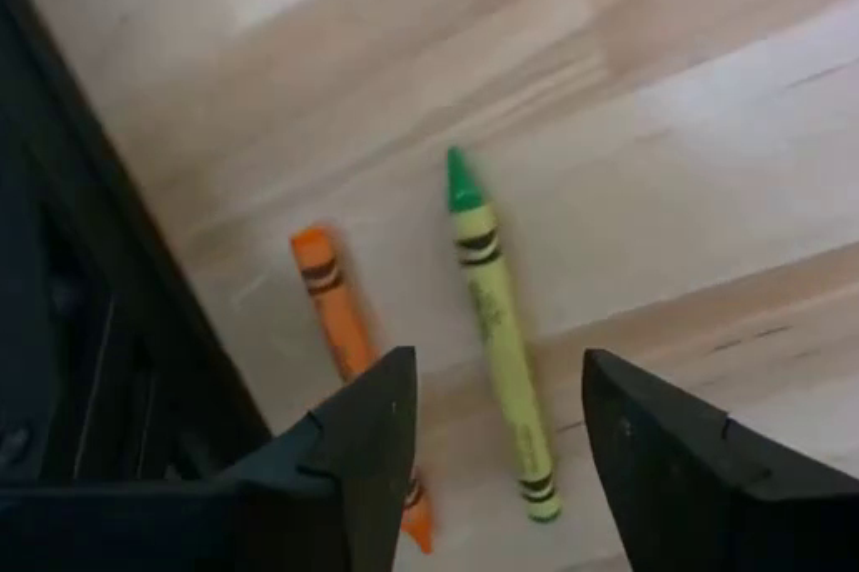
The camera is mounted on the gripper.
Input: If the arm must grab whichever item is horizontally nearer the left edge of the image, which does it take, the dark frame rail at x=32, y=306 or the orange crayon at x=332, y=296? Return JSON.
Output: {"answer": "the dark frame rail"}
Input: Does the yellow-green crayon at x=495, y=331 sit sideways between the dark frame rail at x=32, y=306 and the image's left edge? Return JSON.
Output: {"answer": "no"}
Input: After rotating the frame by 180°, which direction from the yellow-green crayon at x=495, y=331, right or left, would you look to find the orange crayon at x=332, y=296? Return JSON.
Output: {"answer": "right"}
